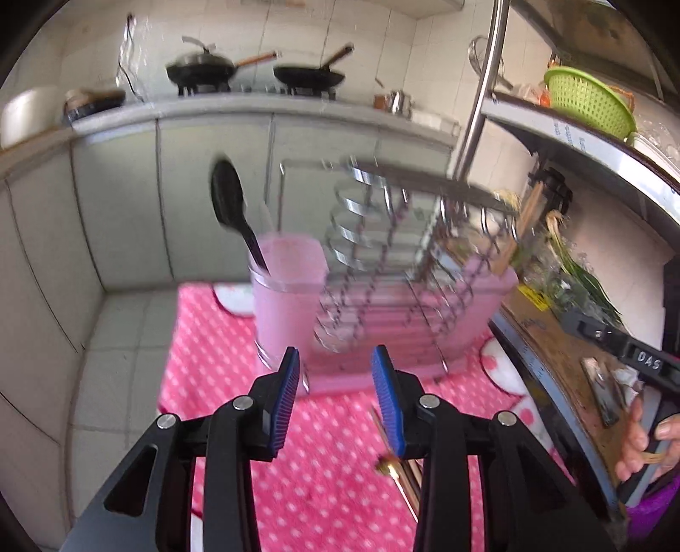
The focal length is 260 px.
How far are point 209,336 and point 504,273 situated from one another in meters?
0.358

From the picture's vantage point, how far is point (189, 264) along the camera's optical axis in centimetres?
94.4

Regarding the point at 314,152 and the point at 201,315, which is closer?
the point at 201,315

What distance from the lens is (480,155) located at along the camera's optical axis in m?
0.851

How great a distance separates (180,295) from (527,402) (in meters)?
0.553

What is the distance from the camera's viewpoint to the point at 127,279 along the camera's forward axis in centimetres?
86.4

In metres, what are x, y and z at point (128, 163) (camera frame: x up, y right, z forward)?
(0.422, -0.709, 0.595)

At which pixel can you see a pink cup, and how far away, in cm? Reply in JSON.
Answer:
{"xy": [289, 297], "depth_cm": 18.9}

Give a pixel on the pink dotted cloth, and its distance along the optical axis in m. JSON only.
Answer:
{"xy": [238, 382], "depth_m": 0.271}

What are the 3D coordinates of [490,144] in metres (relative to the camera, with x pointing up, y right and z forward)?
(0.568, 0.600, 0.789)

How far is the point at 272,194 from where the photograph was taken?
0.889 metres

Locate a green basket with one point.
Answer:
(591, 106)

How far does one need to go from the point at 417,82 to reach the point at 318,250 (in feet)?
4.854

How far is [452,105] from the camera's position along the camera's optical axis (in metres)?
0.907

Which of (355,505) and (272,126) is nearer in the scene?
(355,505)

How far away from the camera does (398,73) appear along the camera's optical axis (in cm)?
112.6

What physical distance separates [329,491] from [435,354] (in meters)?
0.203

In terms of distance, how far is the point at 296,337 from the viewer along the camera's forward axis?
0.750 feet

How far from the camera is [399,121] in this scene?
829 mm

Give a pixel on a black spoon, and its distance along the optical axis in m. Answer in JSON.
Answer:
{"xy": [228, 200], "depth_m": 0.153}

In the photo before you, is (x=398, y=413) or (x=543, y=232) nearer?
(x=398, y=413)
